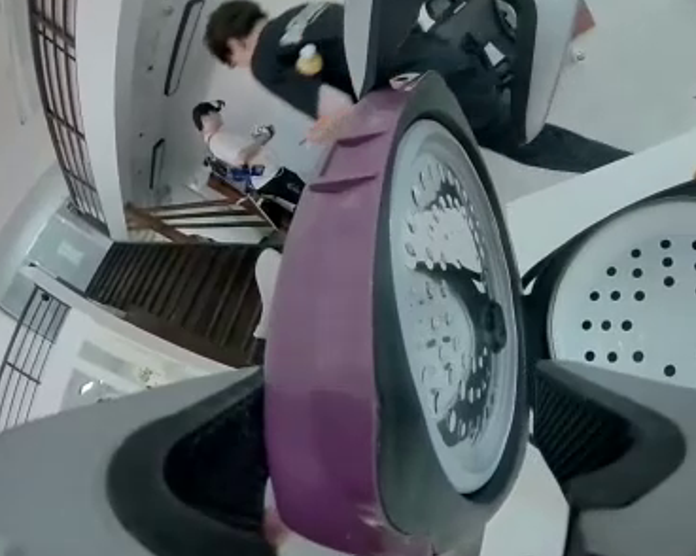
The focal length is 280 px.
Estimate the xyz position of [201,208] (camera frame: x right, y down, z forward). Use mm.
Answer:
(-1670, -725, 3067)

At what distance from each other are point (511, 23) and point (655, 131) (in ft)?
4.442

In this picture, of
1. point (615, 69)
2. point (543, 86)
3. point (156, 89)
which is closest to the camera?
point (543, 86)

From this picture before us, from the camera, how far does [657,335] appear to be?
0.177 m

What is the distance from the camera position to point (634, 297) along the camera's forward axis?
0.676 ft

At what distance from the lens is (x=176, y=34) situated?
5.907ft

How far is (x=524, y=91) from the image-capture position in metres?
0.107

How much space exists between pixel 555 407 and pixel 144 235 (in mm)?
4970

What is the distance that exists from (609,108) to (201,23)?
3.591 meters

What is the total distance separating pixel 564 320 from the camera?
248 mm

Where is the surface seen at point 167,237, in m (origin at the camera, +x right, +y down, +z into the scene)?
(-2.558, -0.491, 3.793)

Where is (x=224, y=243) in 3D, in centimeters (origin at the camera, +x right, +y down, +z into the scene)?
(-158.9, -41.1, 358.7)

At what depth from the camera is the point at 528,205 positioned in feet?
1.738

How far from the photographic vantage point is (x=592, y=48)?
3.784 feet

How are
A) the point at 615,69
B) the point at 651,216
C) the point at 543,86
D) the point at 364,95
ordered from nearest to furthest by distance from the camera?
the point at 543,86, the point at 364,95, the point at 651,216, the point at 615,69

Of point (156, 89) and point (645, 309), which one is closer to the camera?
point (645, 309)

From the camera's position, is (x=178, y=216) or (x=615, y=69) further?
(x=178, y=216)

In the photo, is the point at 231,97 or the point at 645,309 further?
the point at 231,97

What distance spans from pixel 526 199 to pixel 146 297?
4210mm

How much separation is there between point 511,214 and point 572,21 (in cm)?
56.2

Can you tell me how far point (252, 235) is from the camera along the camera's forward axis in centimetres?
331.1

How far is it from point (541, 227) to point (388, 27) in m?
0.518

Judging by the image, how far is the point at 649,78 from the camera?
78.8cm
